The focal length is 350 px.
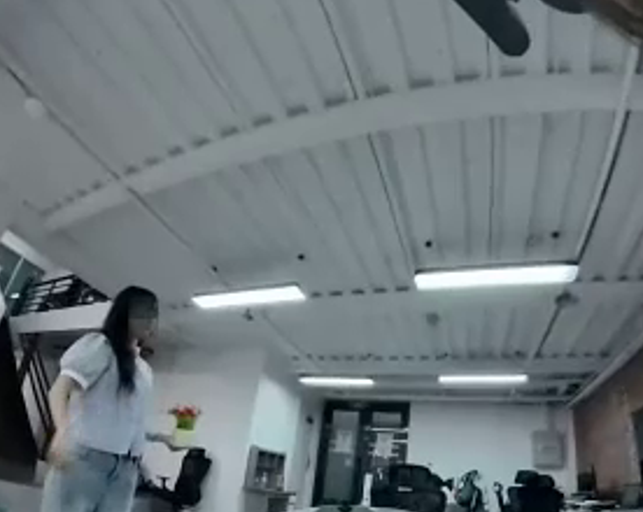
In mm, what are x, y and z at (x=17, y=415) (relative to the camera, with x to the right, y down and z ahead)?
(-6439, 2938, 5562)

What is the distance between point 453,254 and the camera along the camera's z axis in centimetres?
321.0

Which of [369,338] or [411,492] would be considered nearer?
[411,492]

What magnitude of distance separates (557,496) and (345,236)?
12.216ft

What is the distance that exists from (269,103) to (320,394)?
508.2cm

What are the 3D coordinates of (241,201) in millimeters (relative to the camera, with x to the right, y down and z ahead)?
(-694, -485, 3087)

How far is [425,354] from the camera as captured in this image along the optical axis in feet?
17.185

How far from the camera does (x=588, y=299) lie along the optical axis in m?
3.207

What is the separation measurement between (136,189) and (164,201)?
0.408m

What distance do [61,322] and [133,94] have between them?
246.87 inches

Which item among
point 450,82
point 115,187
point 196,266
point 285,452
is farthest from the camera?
point 285,452

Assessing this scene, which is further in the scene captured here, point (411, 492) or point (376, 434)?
point (376, 434)

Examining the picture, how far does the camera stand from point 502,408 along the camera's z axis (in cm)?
533.1

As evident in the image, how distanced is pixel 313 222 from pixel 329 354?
3250 millimetres

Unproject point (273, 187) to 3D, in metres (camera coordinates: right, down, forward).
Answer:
(-0.387, -0.565, 2.915)

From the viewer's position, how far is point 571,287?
3.183 metres

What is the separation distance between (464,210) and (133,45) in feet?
8.531

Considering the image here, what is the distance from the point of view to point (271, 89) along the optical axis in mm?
2219

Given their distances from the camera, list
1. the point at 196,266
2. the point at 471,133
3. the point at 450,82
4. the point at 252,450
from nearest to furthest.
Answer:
the point at 450,82 → the point at 471,133 → the point at 196,266 → the point at 252,450

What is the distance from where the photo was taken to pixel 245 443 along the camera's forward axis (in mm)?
4695

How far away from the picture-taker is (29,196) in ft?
10.775

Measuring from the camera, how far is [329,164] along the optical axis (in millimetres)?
2634

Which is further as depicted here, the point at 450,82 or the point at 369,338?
the point at 369,338
